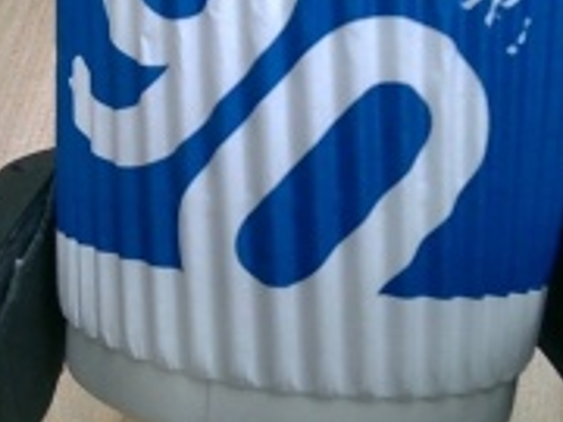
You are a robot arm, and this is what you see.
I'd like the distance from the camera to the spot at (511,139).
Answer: about 6.4 cm
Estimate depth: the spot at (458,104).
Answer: about 6.0 cm
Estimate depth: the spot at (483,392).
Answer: about 7.1 cm
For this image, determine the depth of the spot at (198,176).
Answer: about 6.1 cm
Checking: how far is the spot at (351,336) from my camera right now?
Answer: about 6.4 cm
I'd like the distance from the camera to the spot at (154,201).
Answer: about 6.3 cm
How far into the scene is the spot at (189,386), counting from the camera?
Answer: about 6.6 cm
